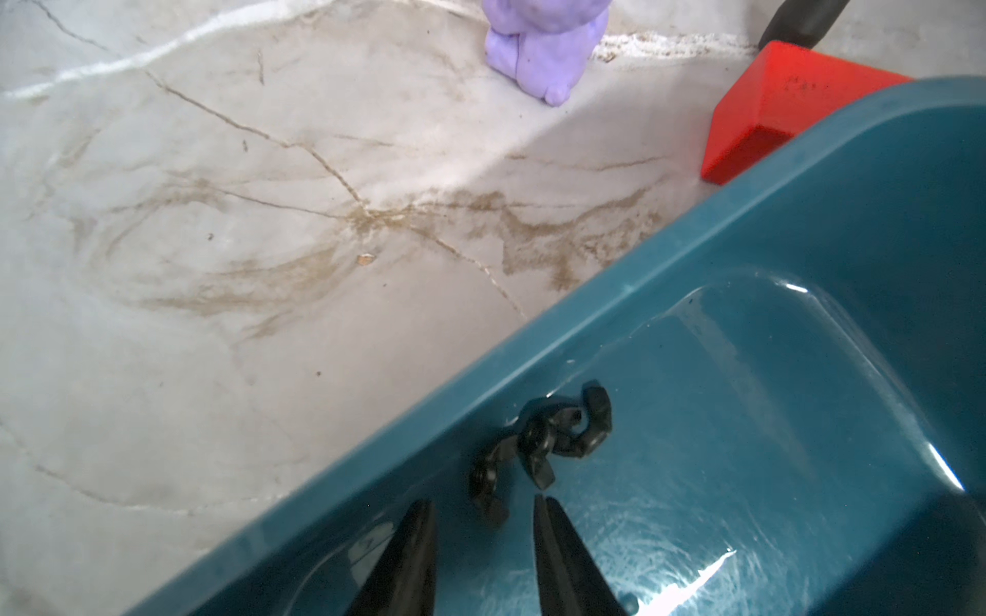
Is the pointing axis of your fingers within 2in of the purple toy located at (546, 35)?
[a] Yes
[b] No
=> [b]
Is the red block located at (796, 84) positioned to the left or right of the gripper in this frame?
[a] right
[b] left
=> [a]
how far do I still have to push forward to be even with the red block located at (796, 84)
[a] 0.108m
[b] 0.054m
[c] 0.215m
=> [b]
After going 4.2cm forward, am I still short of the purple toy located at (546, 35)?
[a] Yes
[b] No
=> [a]
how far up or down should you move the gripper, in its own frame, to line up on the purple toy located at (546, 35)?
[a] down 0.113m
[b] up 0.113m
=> [b]
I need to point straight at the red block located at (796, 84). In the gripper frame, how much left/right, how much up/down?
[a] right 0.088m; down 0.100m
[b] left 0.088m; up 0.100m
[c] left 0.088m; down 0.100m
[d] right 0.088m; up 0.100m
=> [d]
